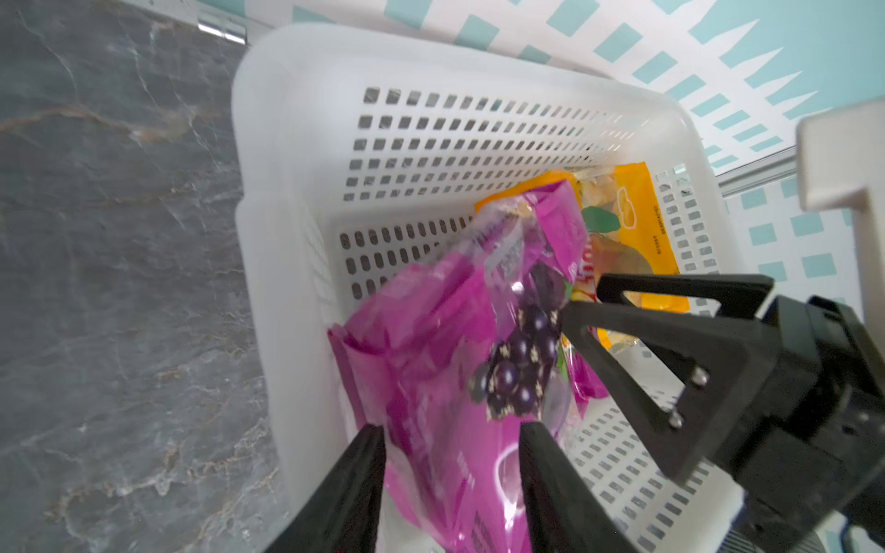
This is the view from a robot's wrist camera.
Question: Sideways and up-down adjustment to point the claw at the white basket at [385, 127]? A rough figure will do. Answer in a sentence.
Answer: The move is 3 centimeters left and 8 centimeters up.

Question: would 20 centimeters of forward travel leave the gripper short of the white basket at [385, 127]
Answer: no

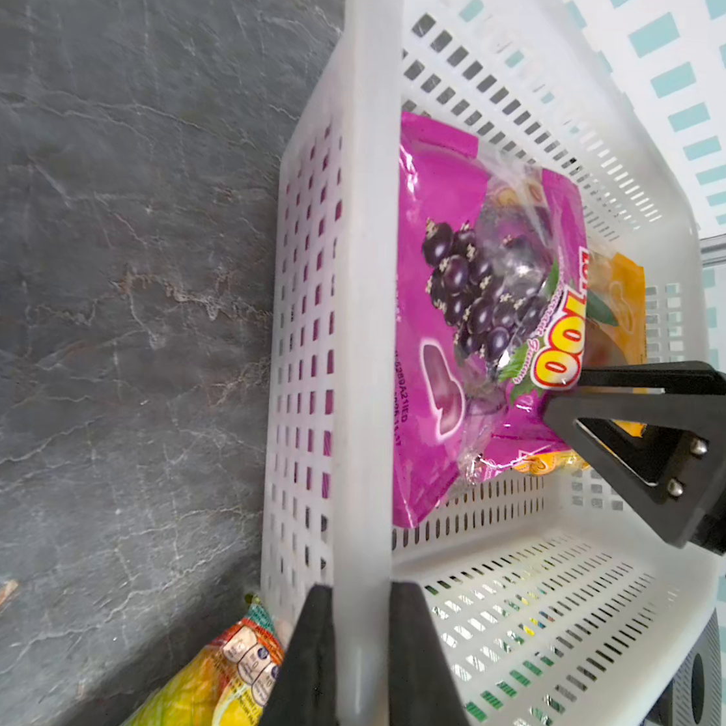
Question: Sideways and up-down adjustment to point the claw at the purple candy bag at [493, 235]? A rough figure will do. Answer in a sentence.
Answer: The move is 5 centimeters right and 5 centimeters up.

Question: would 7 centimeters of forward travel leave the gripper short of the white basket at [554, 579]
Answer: yes

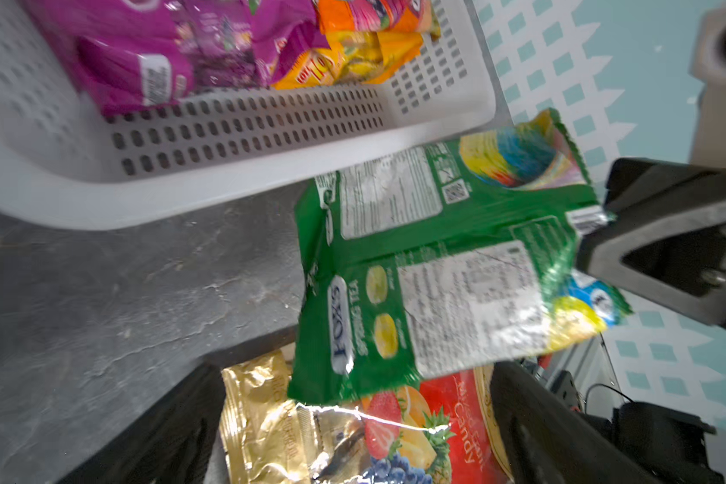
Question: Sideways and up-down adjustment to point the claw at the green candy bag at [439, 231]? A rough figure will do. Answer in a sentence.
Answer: The move is 5 centimeters right and 1 centimeter up.

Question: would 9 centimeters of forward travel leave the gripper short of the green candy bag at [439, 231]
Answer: no

